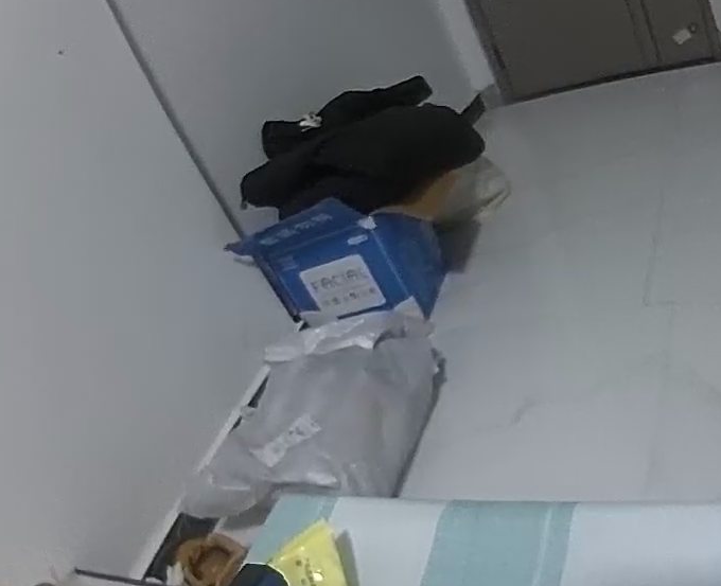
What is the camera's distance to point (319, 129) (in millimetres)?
1253

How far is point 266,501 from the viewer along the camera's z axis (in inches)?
39.82

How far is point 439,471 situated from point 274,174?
2.054ft

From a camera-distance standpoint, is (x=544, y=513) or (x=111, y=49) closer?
(x=544, y=513)

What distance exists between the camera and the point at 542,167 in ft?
5.686

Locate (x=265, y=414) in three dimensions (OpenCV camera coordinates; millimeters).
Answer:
(-165, 200, 1093)

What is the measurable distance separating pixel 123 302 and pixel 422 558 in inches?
36.26

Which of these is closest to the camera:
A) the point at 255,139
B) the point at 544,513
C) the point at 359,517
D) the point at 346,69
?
the point at 544,513

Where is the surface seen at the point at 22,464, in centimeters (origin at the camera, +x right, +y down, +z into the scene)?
(-53.7, 23.2, 89.2)

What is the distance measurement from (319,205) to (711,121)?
3.567ft

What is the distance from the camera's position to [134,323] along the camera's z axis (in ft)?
3.639

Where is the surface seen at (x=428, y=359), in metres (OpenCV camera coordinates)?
(0.116, 0.114, 1.107)

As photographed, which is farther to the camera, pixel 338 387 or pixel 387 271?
pixel 387 271

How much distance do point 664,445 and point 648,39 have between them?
1.769m

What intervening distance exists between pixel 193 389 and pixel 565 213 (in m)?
0.897

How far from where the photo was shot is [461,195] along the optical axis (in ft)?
5.085

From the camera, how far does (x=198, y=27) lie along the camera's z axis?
4.339 ft

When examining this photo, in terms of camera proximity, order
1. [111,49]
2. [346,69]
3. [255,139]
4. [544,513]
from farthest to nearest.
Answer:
[346,69] > [255,139] > [111,49] > [544,513]

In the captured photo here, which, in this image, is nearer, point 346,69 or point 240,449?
point 240,449

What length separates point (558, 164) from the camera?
5.576ft

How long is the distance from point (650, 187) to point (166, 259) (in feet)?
3.412

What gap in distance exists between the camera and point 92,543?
95.1 cm

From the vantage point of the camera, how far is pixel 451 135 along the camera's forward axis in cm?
138.6
